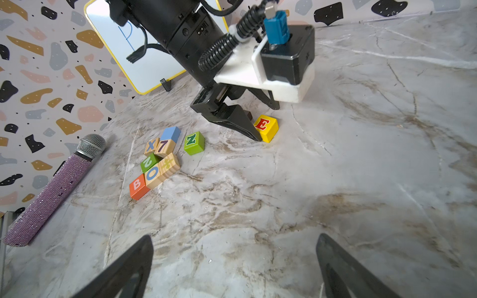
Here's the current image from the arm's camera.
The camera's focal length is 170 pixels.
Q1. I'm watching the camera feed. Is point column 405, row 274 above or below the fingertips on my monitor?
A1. In the image, point column 405, row 274 is below the fingertips.

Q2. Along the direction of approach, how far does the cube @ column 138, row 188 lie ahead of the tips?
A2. Roughly 15.3 centimetres ahead of the tips.

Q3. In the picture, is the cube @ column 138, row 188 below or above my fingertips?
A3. In the picture, the cube @ column 138, row 188 is above the fingertips.

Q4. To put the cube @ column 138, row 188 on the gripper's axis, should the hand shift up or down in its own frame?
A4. It's down in the gripper's frame.

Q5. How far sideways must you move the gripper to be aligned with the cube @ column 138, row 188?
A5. Around 16.1 centimetres left.

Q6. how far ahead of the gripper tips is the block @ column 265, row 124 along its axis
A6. That'd be 16.3 centimetres.

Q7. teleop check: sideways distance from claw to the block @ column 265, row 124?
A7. I'd say 4.2 centimetres right.

